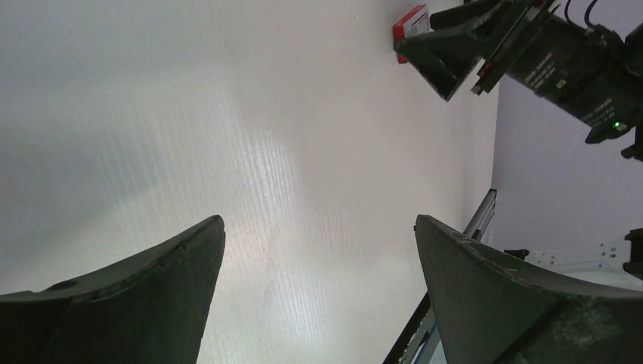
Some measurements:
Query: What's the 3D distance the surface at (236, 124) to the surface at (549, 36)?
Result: Around 25.9 cm.
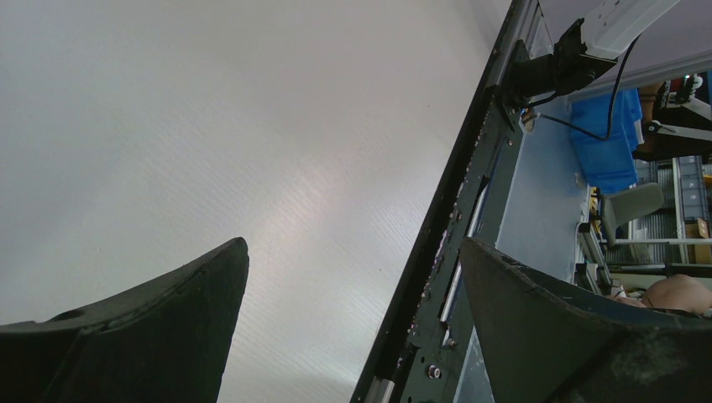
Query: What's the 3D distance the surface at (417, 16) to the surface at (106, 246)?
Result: Around 41.2 cm.
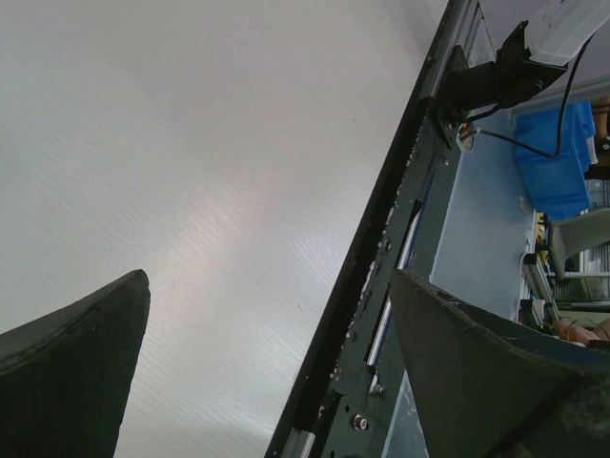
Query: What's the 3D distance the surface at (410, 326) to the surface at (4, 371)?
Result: Around 10.6 cm.
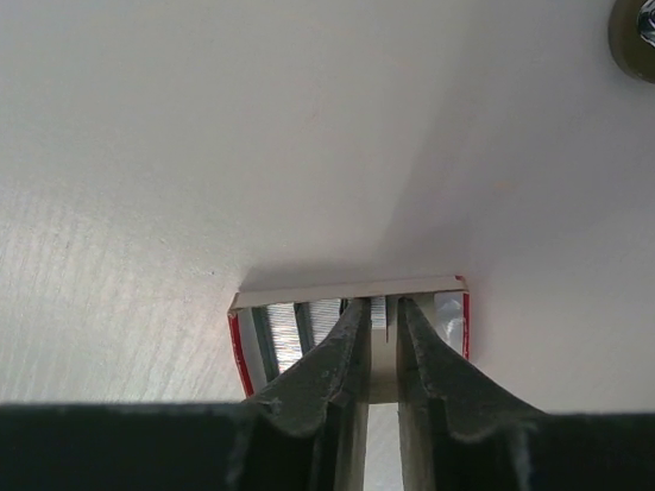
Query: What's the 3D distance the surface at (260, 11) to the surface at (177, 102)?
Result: Around 3.1 cm.
